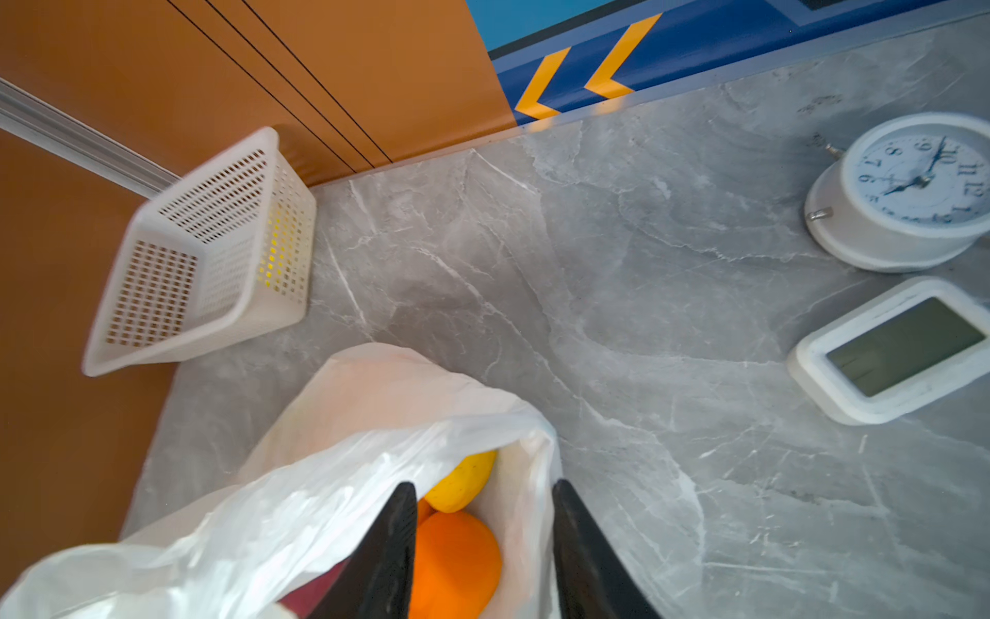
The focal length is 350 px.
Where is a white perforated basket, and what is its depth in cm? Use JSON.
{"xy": [204, 279], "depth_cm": 61.0}
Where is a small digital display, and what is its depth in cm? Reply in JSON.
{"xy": [890, 348], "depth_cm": 20.3}
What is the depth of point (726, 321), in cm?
26.8
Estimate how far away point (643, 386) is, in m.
0.278
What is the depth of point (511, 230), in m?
0.377
